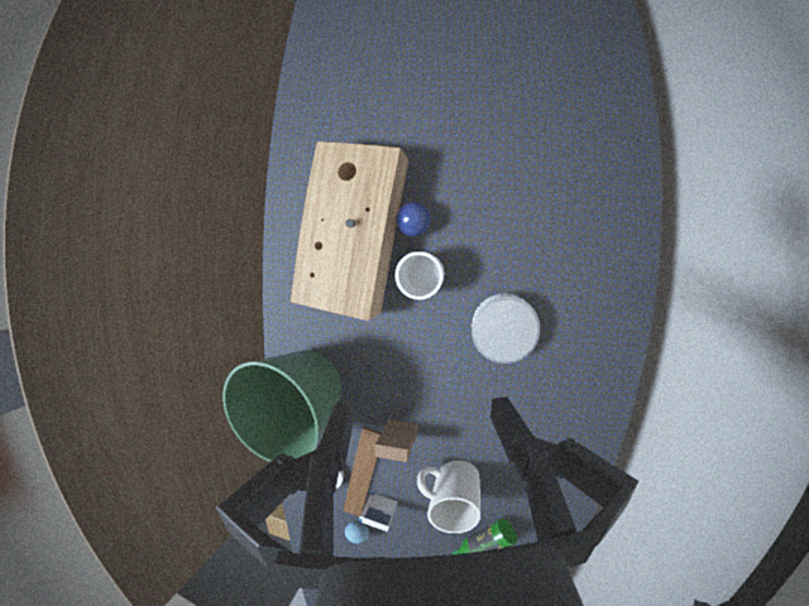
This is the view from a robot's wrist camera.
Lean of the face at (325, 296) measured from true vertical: 90 degrees
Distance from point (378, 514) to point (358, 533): 8.3 cm
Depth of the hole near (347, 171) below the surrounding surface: 3.2 cm
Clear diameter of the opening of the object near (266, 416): 13.7 cm
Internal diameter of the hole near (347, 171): 2.5 cm
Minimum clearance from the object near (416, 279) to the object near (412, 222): 2.2 cm
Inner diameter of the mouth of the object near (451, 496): 6.5 cm
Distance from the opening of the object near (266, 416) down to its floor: 12.1 cm
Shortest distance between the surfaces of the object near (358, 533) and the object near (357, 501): 1.1 cm
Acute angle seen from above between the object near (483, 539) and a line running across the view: 46 degrees
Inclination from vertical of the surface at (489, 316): 89 degrees
